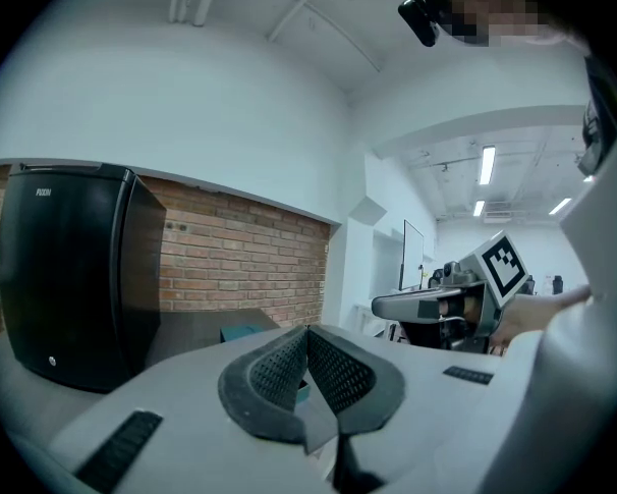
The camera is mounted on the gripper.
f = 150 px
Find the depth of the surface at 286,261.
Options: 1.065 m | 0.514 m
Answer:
1.065 m
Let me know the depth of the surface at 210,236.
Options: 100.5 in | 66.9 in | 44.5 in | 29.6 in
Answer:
29.6 in
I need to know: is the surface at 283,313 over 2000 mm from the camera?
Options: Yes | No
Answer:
No
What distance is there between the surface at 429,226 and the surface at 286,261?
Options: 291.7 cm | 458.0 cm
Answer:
458.0 cm
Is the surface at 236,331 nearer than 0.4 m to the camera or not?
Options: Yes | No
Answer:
No
